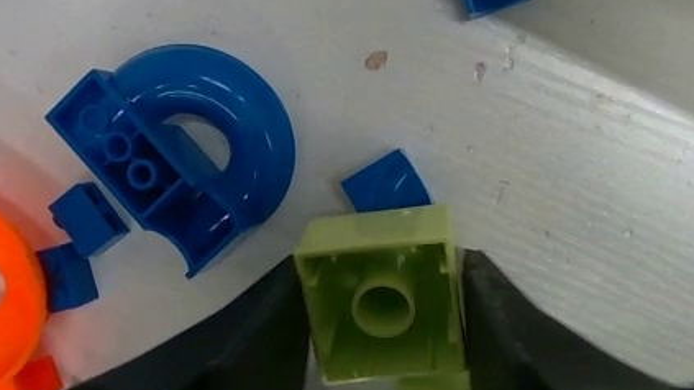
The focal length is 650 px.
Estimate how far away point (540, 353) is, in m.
0.087
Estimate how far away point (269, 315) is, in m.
0.105
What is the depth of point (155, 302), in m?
0.162
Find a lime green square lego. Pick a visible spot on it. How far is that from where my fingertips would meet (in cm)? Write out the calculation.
Where the fingertips would meet: at (387, 267), depth ≈ 14.9 cm
Lime green square lego: at (379, 269), depth ≈ 13.4 cm
Ahead = object depth − fingertip depth = 13.4 − 14.9 = -1.5 cm
Right of the fingertips ≈ -0.1 cm
Down from the fingertips ≈ -0.1 cm
Distance = √(ahead² + right² + down²) = √((-1.5)² + (-0.1)² + (-0.1)²) = 1.5 cm
